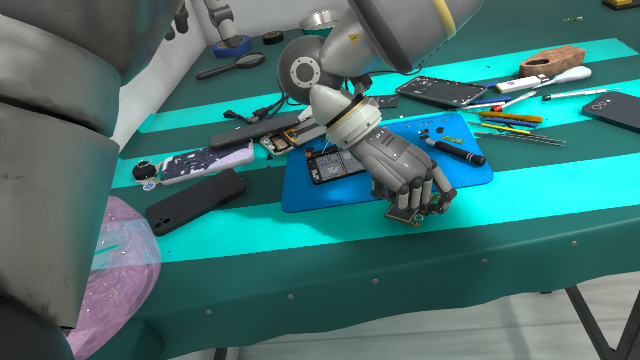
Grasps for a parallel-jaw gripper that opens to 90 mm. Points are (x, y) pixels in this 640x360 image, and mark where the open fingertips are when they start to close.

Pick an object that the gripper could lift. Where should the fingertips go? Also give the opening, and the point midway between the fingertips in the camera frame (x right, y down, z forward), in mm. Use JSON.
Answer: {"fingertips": [[442, 164], [468, 147]], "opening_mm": 54, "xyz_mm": [195, -35, 598]}

